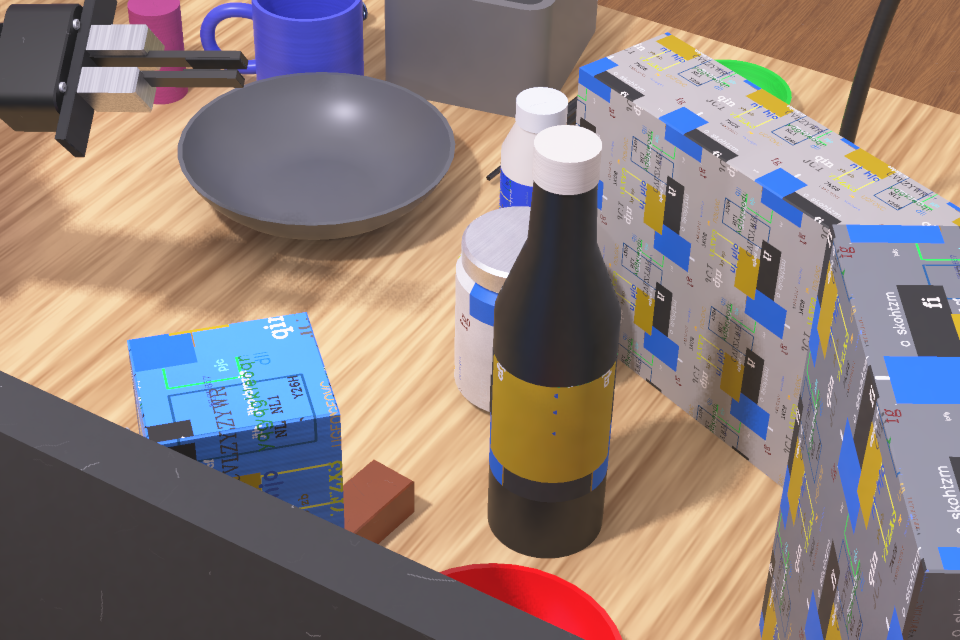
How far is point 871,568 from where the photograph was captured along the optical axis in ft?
2.137

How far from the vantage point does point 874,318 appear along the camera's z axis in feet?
2.232

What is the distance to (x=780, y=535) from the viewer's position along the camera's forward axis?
827 mm

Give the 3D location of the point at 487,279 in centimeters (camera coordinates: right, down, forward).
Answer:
(0.4, -2.1, 93.8)

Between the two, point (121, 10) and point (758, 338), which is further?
point (121, 10)

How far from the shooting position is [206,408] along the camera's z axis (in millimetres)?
682

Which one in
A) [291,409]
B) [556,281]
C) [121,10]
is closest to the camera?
[291,409]

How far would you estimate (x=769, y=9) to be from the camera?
2.727 meters

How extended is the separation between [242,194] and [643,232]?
30.0 cm

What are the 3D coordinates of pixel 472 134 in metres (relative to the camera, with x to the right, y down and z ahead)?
(-0.005, -0.125, 1.216)

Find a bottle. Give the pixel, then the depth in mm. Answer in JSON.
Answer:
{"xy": [554, 361], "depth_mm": 830}

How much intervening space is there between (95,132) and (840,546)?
0.679m

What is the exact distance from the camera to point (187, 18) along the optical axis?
1329 mm

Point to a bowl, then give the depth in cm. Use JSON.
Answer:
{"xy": [316, 154], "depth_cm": 118.6}

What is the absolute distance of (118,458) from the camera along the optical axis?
0.503m

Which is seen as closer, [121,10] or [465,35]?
[465,35]

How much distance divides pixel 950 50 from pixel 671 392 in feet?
5.886

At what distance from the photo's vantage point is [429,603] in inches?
18.25

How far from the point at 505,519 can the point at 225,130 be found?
38.8 cm
